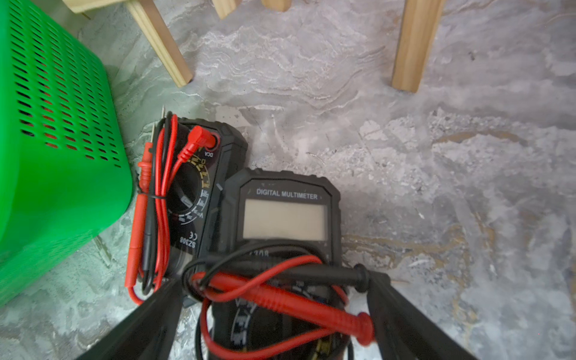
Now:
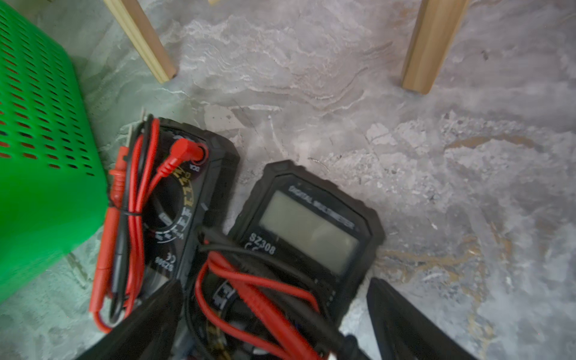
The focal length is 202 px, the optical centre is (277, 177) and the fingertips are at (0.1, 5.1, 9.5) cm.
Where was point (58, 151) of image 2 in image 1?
[93, 145]
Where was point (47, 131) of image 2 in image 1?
[85, 127]
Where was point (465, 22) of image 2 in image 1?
[454, 26]
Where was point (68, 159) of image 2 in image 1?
[101, 151]
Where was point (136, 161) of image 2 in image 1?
[160, 151]
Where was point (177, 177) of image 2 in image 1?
[194, 164]
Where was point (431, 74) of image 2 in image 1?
[417, 74]
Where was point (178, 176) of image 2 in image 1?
[195, 164]
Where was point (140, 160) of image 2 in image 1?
[163, 150]
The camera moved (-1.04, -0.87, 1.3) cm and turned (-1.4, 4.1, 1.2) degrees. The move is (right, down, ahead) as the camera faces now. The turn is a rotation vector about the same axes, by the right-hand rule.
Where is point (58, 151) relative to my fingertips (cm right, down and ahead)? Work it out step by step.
Match in image 1: (93, 145)
Lens distortion: small
Corrected for the turn = (93, 145) rotated by (1.4, -4.1, -1.2) degrees = (63, 142)
Parallax in y = 142 − 151 = -9 px, too small to triangulate
Depth ≈ 14.5 cm
Right of the camera = (x − centre x) × depth / focal length = (58 − 277) × 14.5 / 202 = -15.7 cm
Down from the camera = (y − centre y) × depth / focal length = (151 − 177) × 14.5 / 202 = -1.9 cm
From the fingertips = (right, down, depth) − fingertips = (-15.7, -1.9, 14.5) − (0.1, 5.1, 9.5) = (-15.8, -7.0, 5.0) cm
Between the fingers? no
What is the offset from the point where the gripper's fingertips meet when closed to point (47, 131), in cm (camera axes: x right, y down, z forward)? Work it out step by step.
Match in image 1: (85, 127)
Lens distortion: small
Corrected for the turn = (85, 127) rotated by (1.4, -4.1, -1.2) degrees = (53, 122)
Parallax in y = 122 − 131 = -9 px, too small to triangulate
Depth ≈ 14.5 cm
Right of the camera ≈ -16.6 cm
Down from the camera ≈ -3.1 cm
From the fingertips = (right, down, depth) − fingertips = (-16.6, -3.1, 14.5) − (0.1, 5.1, 9.5) = (-16.7, -8.2, 5.0) cm
Between the fingers? no
